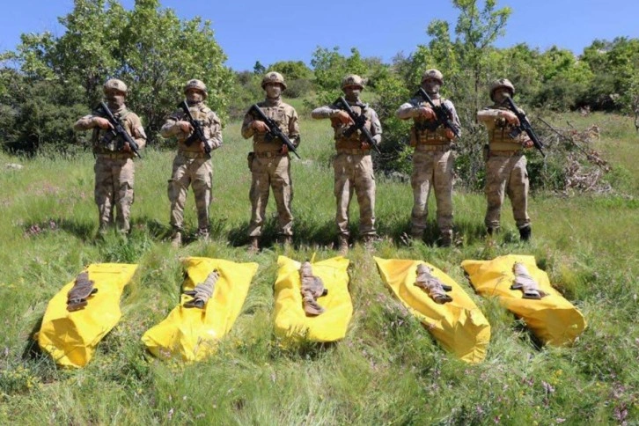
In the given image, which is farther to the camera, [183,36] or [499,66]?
[183,36]

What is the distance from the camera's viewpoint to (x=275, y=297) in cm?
439

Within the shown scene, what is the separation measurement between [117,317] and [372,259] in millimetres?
2720

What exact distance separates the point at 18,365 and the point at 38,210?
14.5ft

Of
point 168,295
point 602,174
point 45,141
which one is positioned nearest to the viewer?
point 168,295

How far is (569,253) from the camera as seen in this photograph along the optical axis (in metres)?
5.39

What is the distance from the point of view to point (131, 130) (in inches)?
238

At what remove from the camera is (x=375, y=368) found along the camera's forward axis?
133 inches

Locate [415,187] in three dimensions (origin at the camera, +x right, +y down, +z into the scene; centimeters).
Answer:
(128, -33, 595)

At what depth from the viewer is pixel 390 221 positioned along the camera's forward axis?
6.74m

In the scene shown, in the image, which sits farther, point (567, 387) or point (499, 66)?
point (499, 66)

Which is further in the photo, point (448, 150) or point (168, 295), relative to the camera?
point (448, 150)

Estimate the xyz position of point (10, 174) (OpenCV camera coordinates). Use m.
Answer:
(-6.95, -0.86, 10.09)

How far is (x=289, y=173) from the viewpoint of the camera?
6055 mm

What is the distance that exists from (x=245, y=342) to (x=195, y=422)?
0.96 metres

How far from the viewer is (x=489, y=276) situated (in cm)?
467

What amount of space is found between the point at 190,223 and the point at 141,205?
1271 millimetres

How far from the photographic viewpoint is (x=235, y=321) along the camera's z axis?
4012 millimetres

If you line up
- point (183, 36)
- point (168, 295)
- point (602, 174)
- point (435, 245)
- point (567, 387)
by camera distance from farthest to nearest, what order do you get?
1. point (183, 36)
2. point (602, 174)
3. point (435, 245)
4. point (168, 295)
5. point (567, 387)

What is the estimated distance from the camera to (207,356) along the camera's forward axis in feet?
11.0

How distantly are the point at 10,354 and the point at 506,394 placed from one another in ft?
12.1

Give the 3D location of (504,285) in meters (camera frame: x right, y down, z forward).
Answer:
(1.81, 0.71, 4.39)

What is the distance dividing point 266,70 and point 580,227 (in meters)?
56.5
